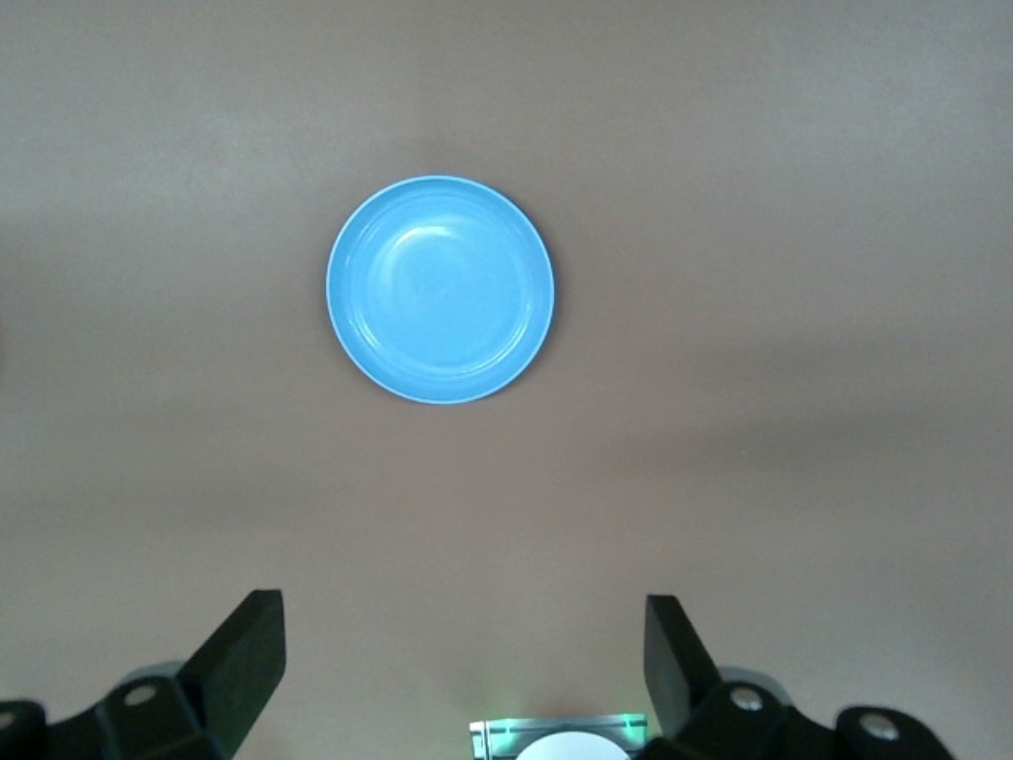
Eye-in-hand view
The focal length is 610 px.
Do you know how wide the plate at [440, 285] is, in mm? -> Somewhere near 200 mm.
What depth does the camera see the plate at [440, 285] at, in mm? -> About 552 mm from the camera.
